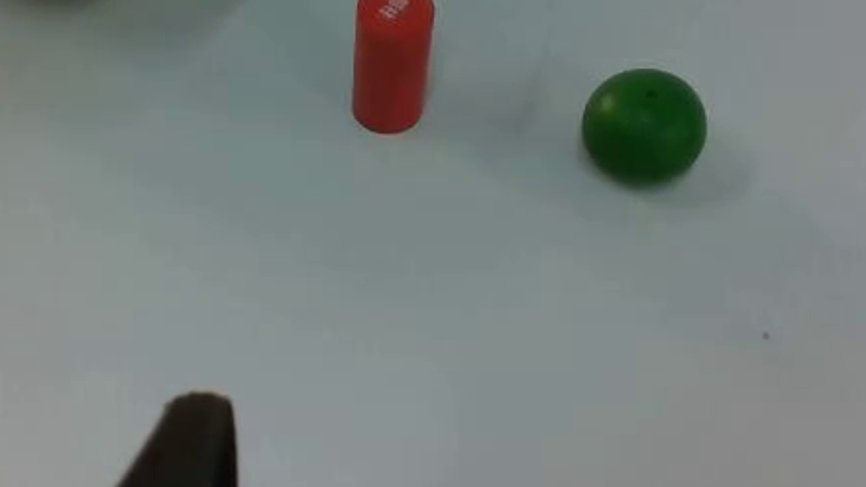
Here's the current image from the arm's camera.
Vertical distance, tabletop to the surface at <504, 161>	0 millimeters
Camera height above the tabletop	380 millimeters
